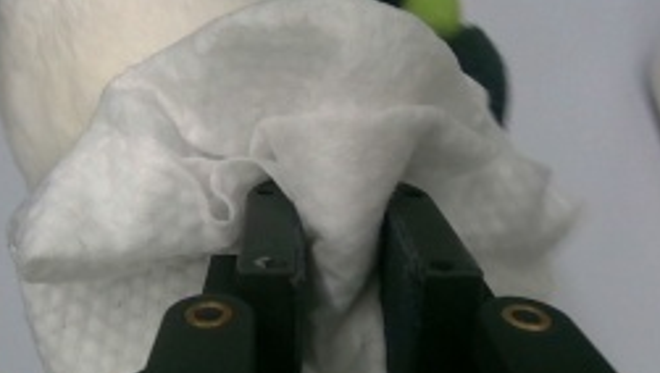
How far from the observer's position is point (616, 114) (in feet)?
0.896

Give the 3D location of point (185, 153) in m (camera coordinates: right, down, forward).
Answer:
(-0.025, -0.006, 0.095)

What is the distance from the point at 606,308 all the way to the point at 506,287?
0.465ft

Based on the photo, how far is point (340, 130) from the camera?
0.298 feet

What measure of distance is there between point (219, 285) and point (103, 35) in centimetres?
7.8

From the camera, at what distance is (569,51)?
286 mm

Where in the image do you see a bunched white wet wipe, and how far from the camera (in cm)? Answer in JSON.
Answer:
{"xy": [269, 153], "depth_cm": 9.6}

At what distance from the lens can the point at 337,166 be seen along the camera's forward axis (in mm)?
90

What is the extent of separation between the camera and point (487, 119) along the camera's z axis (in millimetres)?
113

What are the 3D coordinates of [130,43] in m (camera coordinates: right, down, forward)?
(-0.046, -0.033, 0.128)

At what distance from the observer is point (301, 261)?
0.077 metres

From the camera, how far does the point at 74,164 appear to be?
3.59 inches

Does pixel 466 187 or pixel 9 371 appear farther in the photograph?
pixel 9 371

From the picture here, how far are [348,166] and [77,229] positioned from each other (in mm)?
44

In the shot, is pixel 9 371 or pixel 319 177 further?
pixel 9 371

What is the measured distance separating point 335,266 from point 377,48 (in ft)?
0.115

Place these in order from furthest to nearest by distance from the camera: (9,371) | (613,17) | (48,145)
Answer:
(613,17), (9,371), (48,145)

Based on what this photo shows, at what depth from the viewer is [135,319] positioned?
3.80 inches
